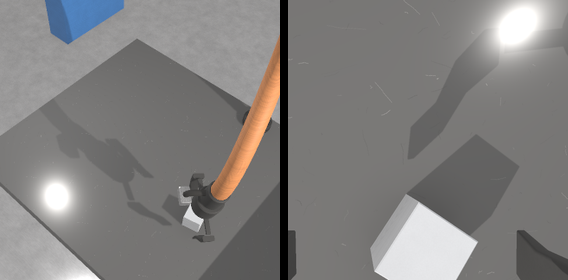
Please compare the cube located at [420, 245] and pixel [343, 70] and say which is nearer to the camera.
[1] the cube located at [420, 245]
[2] pixel [343, 70]
=> [1] the cube located at [420, 245]
Please compare pixel [327, 73] and pixel [477, 65] and say which is nearer to the camera.
[1] pixel [327, 73]
[2] pixel [477, 65]
=> [1] pixel [327, 73]
Guess how far pixel [440, 197] is from the lens.
[1] 83 centimetres
[2] 22 centimetres
[3] 43 centimetres
[4] 162 centimetres
=> [2] 22 centimetres
Camera distance of pixel [300, 233]?
[1] 5 centimetres
[2] 10 centimetres
[3] 19 centimetres
=> [3] 19 centimetres
camera to pixel [292, 54] distance pls
[1] 90 centimetres
[2] 43 centimetres
[3] 20 centimetres
[4] 10 centimetres
=> [3] 20 centimetres
Checking: how far is pixel [314, 237] from my camera right now?
[1] 9 centimetres
[2] 41 centimetres
[3] 84 centimetres
[4] 20 centimetres
=> [4] 20 centimetres
So how far is pixel [327, 73] from the cube located at [420, 245]?
[1] 7 centimetres
[2] 25 centimetres
[3] 14 centimetres
[4] 4 centimetres
=> [3] 14 centimetres
